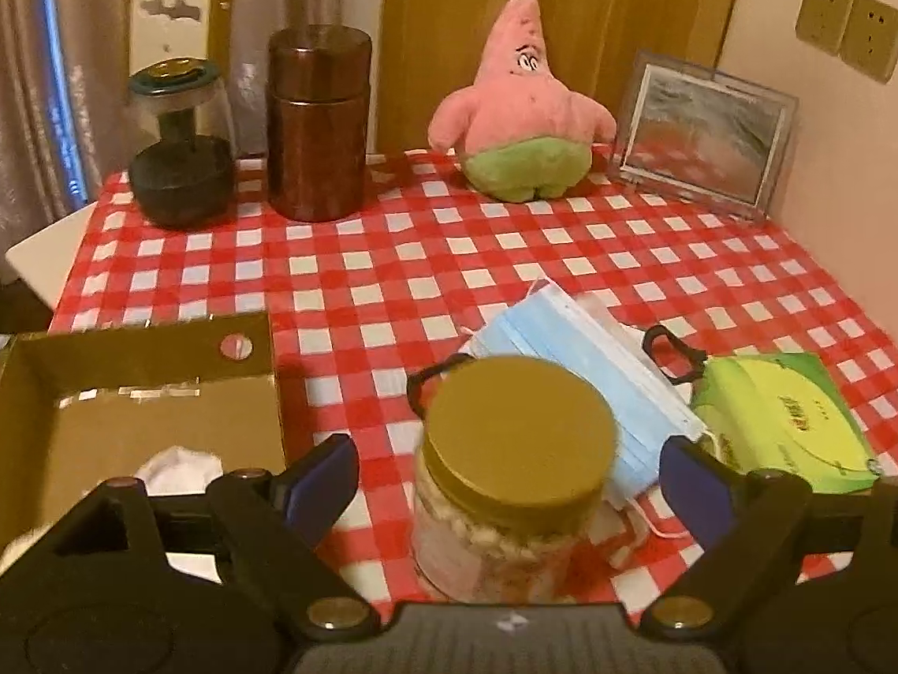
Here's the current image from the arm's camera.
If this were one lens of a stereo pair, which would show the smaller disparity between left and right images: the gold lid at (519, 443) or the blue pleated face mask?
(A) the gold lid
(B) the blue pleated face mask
B
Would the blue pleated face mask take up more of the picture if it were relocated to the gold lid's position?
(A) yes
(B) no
A
